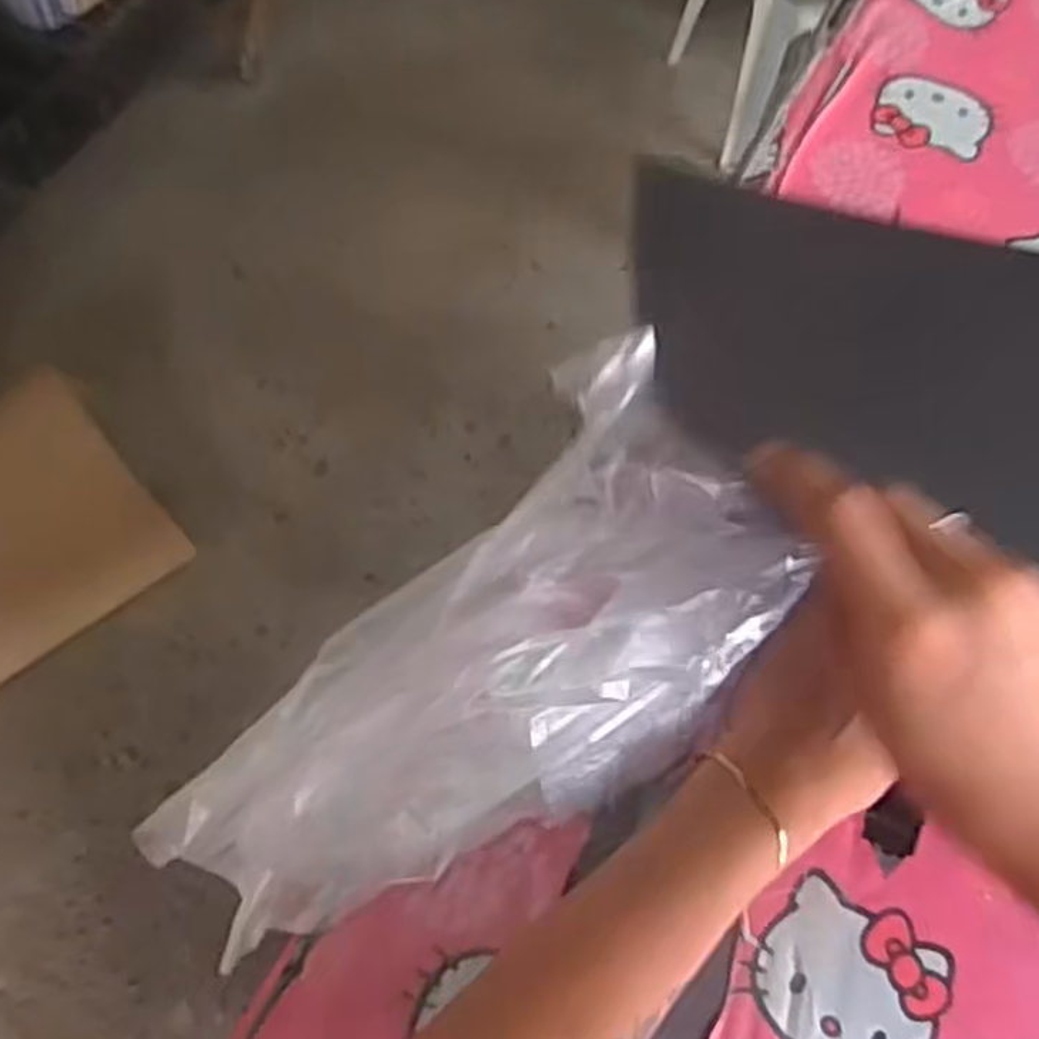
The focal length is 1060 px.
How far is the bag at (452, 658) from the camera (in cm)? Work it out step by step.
Edges: (703, 451), (224, 974)
Actual size ≈ 32.3 cm
Size in pixels = sqrt((703 - 224)^2 + (974 - 451)^2) = 709 px
Depth = focal length * actual size / size in pixels = 1060 * 32.3 / 709 = 48.3 cm
